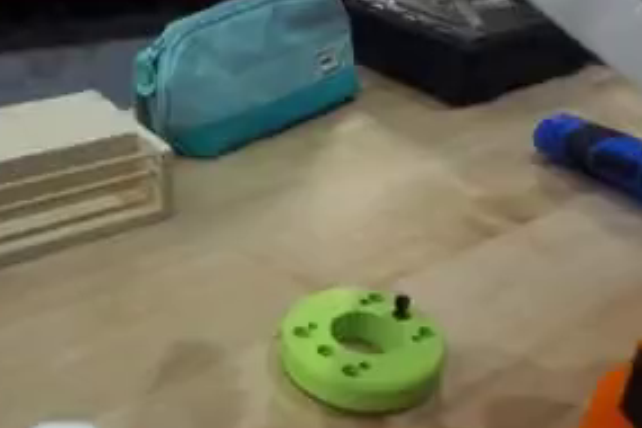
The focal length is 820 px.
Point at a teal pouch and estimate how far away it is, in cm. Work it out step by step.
Position in the image: (246, 66)
Edges: (218, 6), (269, 134)
Size in the image = sqrt((269 - 218)**2 + (134 - 6)**2) = 138 px
True size ~ 10.5 cm
Distance = focal length * true size / size in the image = 820 * 10.5 / 138 = 62.4 cm
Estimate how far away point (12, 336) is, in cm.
45.3
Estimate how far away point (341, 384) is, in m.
0.411
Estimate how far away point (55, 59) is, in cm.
150.2
